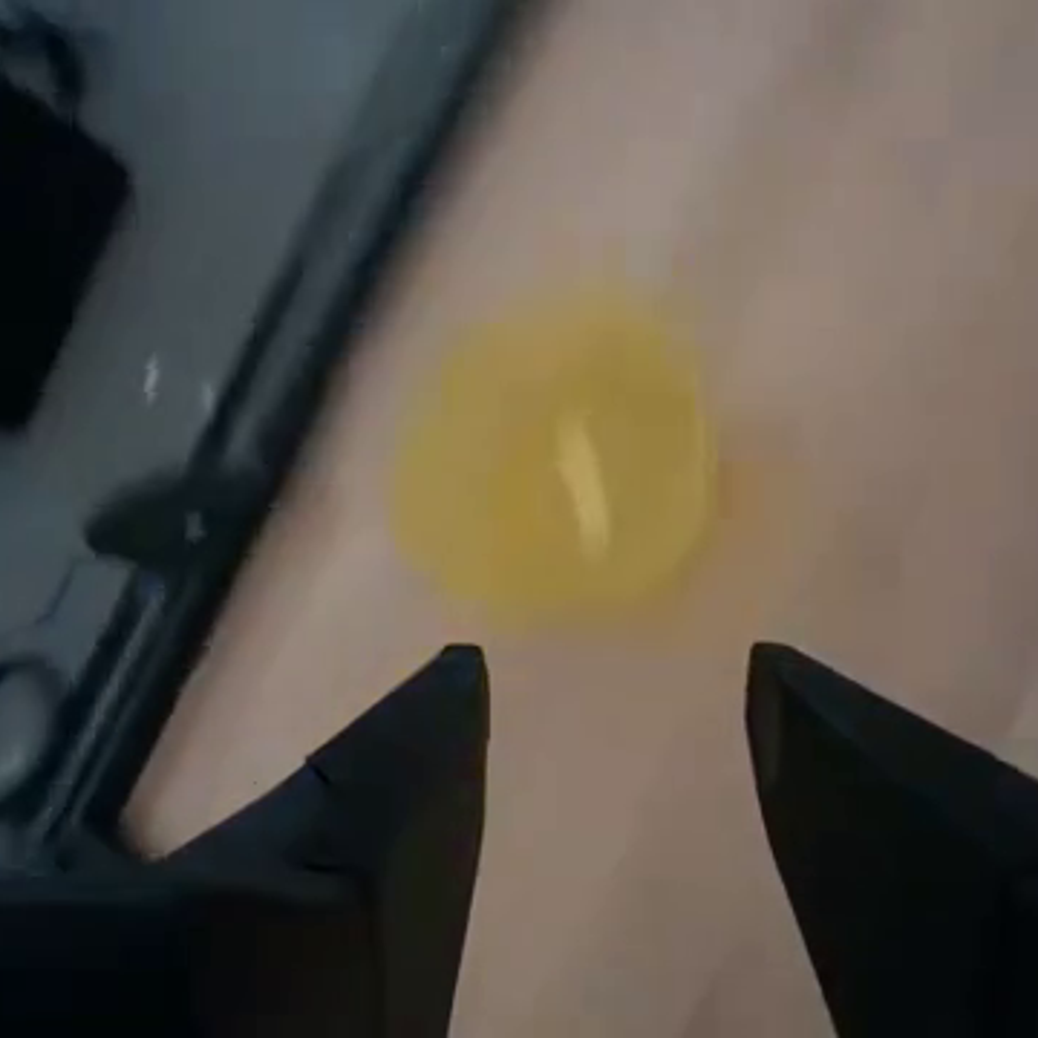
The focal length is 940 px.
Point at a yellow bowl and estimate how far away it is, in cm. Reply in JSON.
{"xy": [555, 451], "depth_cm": 37.0}
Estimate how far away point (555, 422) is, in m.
0.372
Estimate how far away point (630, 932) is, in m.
0.300
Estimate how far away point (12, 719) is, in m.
1.282
